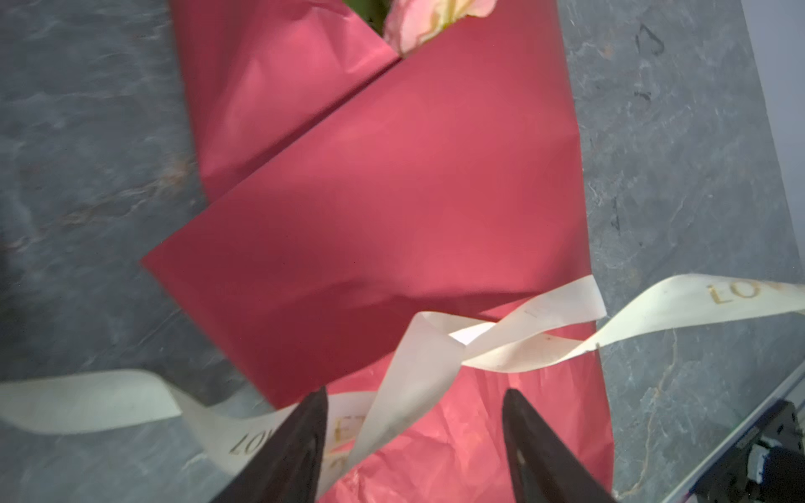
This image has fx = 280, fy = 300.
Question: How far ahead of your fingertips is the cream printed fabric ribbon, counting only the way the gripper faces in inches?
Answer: 1.3 in

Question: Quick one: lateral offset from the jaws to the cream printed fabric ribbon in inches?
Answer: 5.8 in to the left

